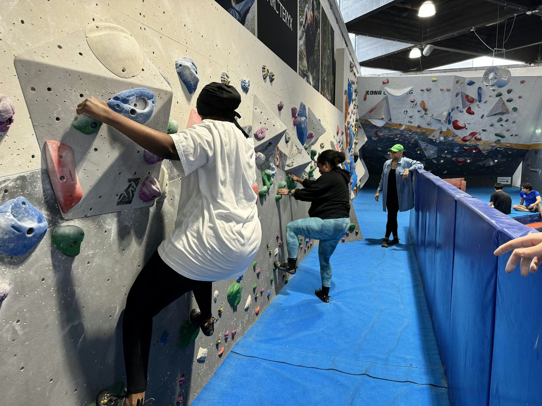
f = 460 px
Input: depth of the white oversized t-shirt
Measure in m. A rough figure will do.
Output: 2.3
Input: hey which is further back, the pink climbing hold near (63, 174) or the black trousers near (147, 307)
Output: black trousers
Input: what is the distance from camera to the spot at (128, 177) minus the distance to the spot at (51, 120)
Measure in m. A rough figure will do.
Output: 0.4
